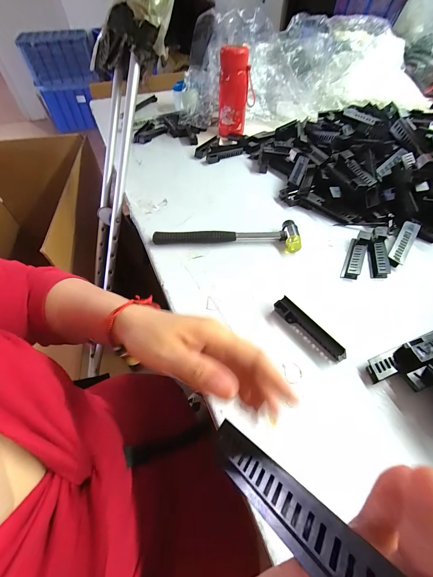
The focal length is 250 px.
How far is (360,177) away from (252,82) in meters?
0.457

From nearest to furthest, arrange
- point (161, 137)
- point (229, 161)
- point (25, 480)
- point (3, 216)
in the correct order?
1. point (25, 480)
2. point (229, 161)
3. point (161, 137)
4. point (3, 216)

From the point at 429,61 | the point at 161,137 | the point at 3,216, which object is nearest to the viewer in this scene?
the point at 161,137

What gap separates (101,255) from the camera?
0.628m

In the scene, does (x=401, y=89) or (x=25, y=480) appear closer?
(x=25, y=480)

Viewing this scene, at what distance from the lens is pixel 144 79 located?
0.494 metres

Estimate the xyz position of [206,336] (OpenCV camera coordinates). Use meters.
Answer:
(-0.008, 0.037, 0.194)

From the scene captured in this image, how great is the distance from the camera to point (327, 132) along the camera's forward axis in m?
0.561

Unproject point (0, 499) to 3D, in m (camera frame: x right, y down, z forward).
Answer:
(-0.143, 0.139, 0.164)

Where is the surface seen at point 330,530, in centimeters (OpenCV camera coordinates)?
(4.8, 10.1, 10.4)

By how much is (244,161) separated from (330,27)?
42.1 cm

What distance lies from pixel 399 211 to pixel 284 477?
449 mm

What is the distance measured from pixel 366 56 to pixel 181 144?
20.73 inches

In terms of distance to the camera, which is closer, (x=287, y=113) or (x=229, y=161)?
(x=229, y=161)

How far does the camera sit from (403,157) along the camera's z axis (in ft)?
1.435

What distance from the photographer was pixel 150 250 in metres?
0.407

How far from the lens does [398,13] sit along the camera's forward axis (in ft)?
2.702

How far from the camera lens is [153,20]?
0.395m

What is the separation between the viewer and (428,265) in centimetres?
38.8

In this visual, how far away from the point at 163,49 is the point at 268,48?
35.5 cm

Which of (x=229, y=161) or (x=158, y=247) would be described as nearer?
(x=158, y=247)

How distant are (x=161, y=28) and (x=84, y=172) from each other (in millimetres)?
574

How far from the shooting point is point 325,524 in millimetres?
106
